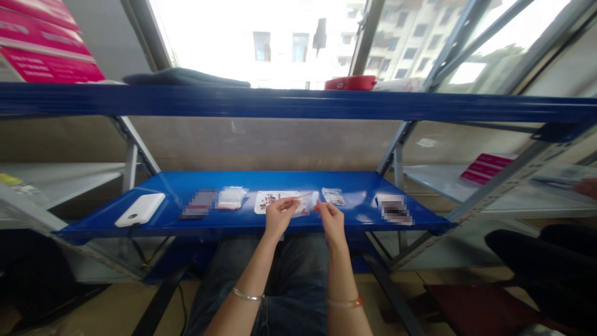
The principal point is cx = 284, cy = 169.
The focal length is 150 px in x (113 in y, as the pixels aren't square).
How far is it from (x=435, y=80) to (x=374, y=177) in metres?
0.555

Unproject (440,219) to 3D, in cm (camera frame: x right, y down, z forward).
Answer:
(49.4, 21.2, 47.2)

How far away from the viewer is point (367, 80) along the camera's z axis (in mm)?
234

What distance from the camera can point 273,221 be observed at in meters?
0.317

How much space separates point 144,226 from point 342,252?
52.2 centimetres

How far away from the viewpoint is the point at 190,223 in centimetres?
47.4

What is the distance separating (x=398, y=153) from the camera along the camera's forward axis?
27.10 inches

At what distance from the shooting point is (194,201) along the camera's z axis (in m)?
0.491

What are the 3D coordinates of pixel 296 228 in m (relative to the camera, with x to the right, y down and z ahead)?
(0.047, 0.340, 0.638)

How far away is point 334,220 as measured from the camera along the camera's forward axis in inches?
12.80

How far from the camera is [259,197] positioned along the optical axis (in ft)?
1.796

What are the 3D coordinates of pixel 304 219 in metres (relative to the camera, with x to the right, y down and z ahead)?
(0.053, 0.184, 0.412)

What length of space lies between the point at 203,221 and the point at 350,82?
595 millimetres

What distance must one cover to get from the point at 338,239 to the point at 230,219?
329 millimetres

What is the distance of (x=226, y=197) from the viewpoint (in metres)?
0.509

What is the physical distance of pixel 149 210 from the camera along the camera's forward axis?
1.490ft
